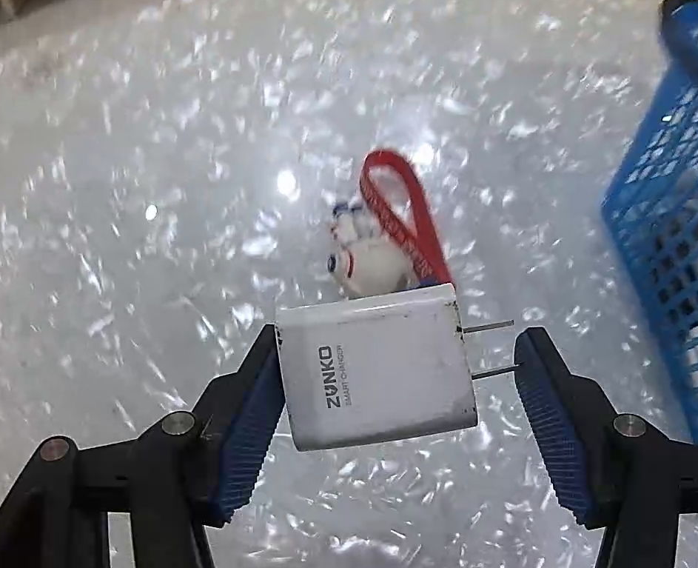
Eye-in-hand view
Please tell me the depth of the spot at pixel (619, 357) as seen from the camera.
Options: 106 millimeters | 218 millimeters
218 millimeters
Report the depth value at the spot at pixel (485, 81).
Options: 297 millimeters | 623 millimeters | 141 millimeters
297 millimeters
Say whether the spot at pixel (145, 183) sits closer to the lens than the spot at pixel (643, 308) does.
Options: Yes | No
No
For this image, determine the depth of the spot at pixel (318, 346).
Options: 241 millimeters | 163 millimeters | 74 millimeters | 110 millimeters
110 millimeters
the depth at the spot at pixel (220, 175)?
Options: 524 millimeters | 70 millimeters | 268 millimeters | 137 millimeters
268 millimeters
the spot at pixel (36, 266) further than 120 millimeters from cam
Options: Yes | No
Yes
